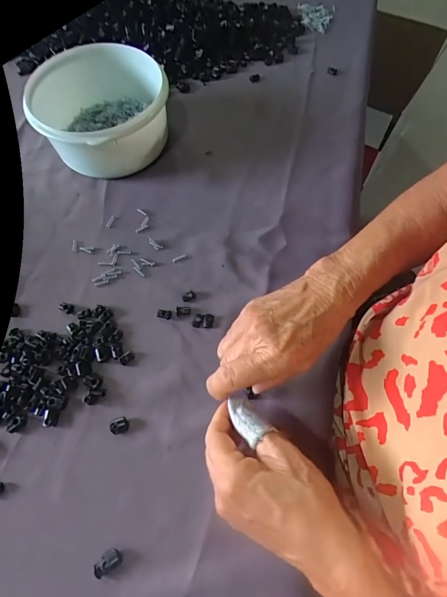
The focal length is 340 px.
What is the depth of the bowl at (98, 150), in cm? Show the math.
Edges: (23, 110), (167, 110)
True size ≈ 17.9 cm
Size in the image = 167 - 23 = 144 px
Distance from the camera = focal length * true size / size in the image = 340 * 17.9 / 144 = 42.3 cm
